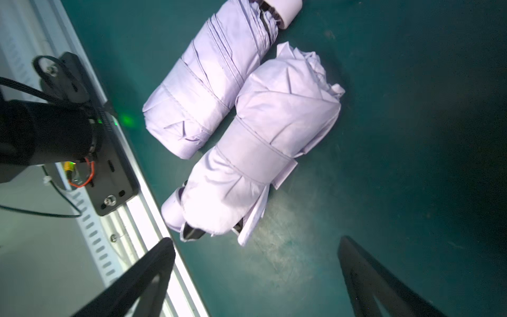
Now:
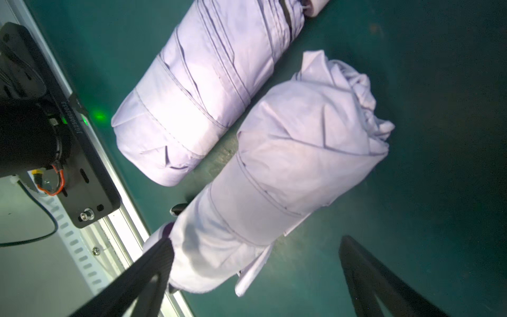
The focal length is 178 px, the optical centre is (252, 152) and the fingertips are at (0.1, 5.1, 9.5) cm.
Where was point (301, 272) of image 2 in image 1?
[296, 233]
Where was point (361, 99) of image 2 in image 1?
[313, 66]
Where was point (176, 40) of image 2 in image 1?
[192, 47]
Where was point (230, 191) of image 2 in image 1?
[231, 137]
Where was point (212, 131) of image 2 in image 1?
[218, 109]
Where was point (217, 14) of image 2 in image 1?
[220, 28]
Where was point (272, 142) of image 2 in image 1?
[257, 96]
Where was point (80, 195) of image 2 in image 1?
[105, 184]
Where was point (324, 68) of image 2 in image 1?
[289, 50]
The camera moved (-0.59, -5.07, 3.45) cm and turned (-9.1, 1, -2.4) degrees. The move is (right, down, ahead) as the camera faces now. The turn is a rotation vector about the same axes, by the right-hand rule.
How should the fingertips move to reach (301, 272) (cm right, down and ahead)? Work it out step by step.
Same point in image 1: (296, 233)
Lens distortion: small
Corrected for the turn = (296, 233) rotated by (9.1, -1, 2.4) degrees = (288, 202)
Shift in y = 202 - 272 = -70 px
Pixels from centre = 202 - 152 = 50 px
Depth = (focal length · move down - pixels from centre · move ahead) / shift = (178 · (-5.07) - 50 · 3.45) / (-70) = (-902.46 - 172.5) / (-70) = -1074.96 / (-70) = 15.4 cm
Right of the camera ≈ 4.2 cm
Down from the camera ≈ 9.8 cm
Offset = (right, down, depth) - fingertips = (4.2, 9.8, 15.4) - (0.1, 5.1, 9.5) = (4.1, 4.7, 5.9) cm
If I closed now, would that point be between the fingertips? no
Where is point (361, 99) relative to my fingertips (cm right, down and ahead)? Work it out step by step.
Same point in image 1: (313, 66)
Lens distortion: small, but non-square pixels can throw off triangulation
Depth by eye ≈ 8.0 cm
Right of the camera ≈ 4.9 cm
Down from the camera ≈ -2.2 cm
Offset = (right, down, depth) - fingertips = (4.9, -2.2, 8.0) - (0.1, 5.1, 9.5) = (4.8, -7.3, -1.5) cm
If I closed now, would that point be between the fingertips? no
